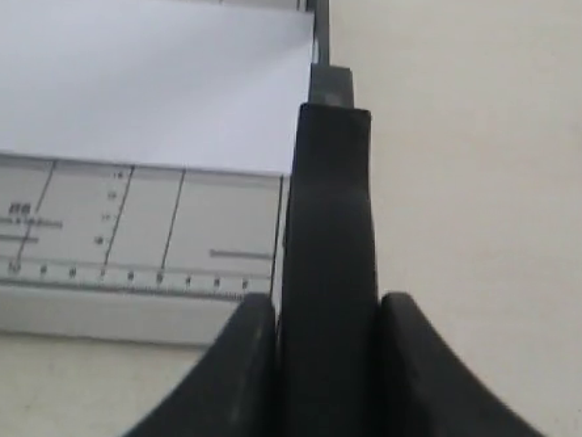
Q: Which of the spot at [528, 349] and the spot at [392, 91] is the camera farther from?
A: the spot at [392, 91]
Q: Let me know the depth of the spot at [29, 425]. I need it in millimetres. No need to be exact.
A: 242 mm
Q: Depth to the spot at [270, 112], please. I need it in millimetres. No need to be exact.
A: 281 mm
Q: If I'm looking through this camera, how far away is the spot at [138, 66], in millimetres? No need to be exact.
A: 293 mm
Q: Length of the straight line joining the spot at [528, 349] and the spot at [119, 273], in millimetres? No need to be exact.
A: 164 mm
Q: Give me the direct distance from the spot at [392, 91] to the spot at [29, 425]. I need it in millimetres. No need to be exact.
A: 230 mm
